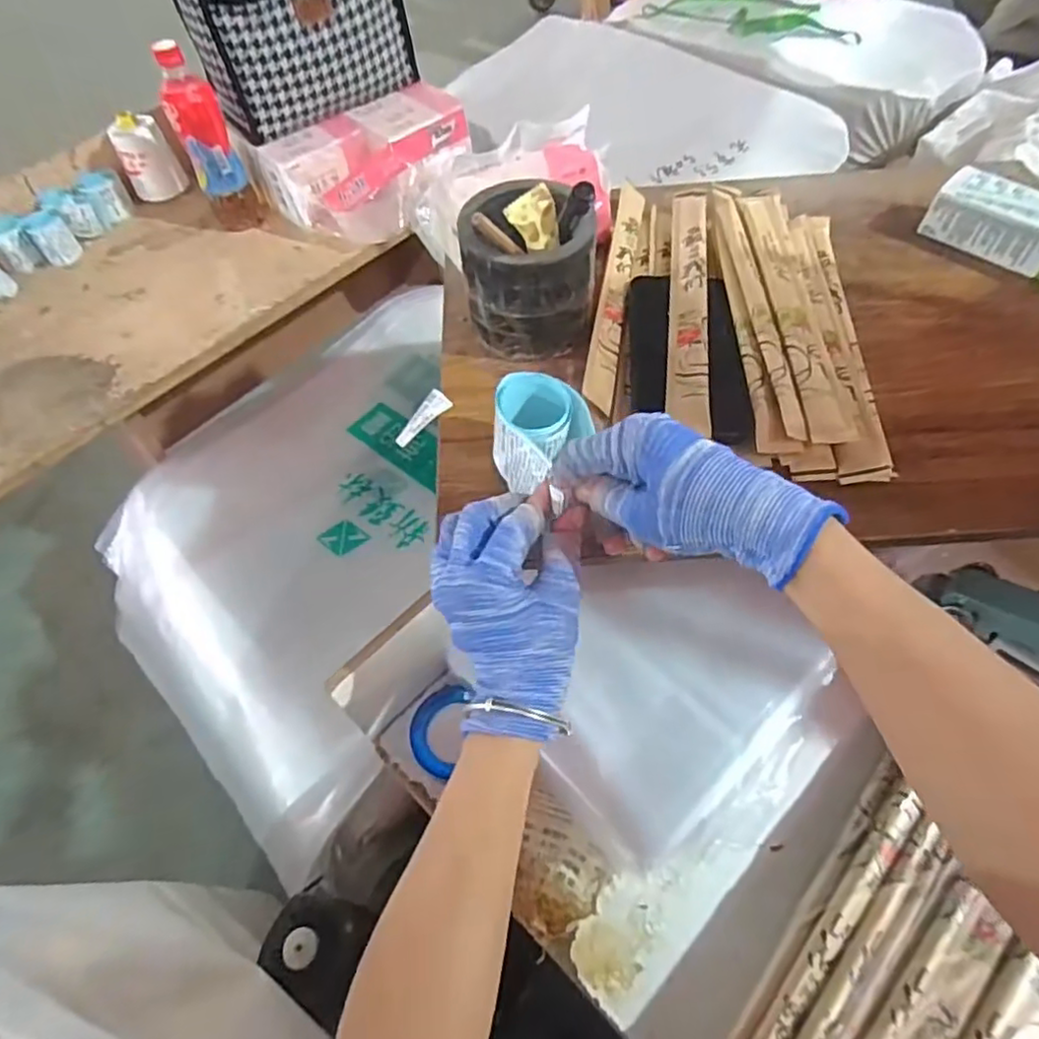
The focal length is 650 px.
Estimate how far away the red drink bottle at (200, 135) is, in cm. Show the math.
Opposite edges: (163, 40), (243, 230)
Real size ≈ 27.0 cm
Size in the image = √((243 - 163)² + (230 - 40)²) = 206 px
Depth = focal length · real size / size in the image = 650 · 27.0 / 206 = 85.2 cm
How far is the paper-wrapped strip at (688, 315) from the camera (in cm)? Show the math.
Opposite edges: (687, 193), (691, 429)
Real size ≈ 18.2 cm
Size in the image = √((691 - 687)² + (429 - 193)²) = 236 px
Depth = focal length · real size / size in the image = 650 · 18.2 / 236 = 50.1 cm
